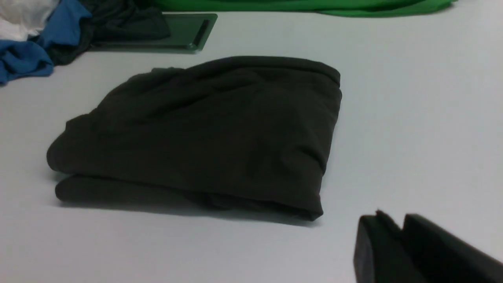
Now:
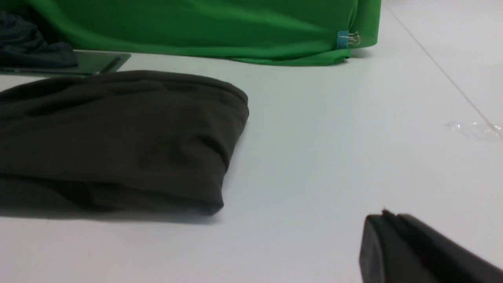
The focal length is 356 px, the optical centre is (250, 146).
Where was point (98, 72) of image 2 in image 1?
[191, 43]
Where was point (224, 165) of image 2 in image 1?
[322, 169]
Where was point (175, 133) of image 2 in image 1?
[276, 140]
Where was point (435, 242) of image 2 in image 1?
on the gripper
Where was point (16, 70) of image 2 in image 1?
[119, 45]
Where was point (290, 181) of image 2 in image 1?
[383, 180]
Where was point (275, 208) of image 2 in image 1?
[369, 212]
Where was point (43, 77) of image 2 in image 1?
[144, 52]
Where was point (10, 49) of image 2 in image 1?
[110, 24]
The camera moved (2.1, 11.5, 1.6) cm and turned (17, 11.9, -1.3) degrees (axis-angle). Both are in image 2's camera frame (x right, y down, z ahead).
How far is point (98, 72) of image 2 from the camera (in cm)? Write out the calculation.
Match in image 1: (191, 43)
Lens distortion: small
With the camera's turn undone = (191, 43) rotated by (-17, -11.9, 1.3) degrees = (116, 147)
Shift in y = 147 − 72 = 75 px
Pixels from centre = 147 − 146 = 1 px
Depth = (focal length × move down − pixels from centre × move ahead) / shift = (356 × 11.5 − 1 × 1.6) / 75 = (4094 − 1.6) / 75 = 4092.4 / 75 = 54.6 cm
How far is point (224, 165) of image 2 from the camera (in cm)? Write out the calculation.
Match in image 1: (322, 169)
Lens distortion: small
With the camera's turn undone = (322, 169) rotated by (-17, -11.9, 1.3) degrees = (247, 280)
Shift in y = 280 − 165 = 115 px
Pixels from centre = 280 − 146 = 134 px
Depth = (focal length × move down − pixels from centre × move ahead) / shift = (356 × 11.5 − 134 × 1.6) / 115 = (4094 − 214.4) / 115 = 3879.6 / 115 = 33.7 cm
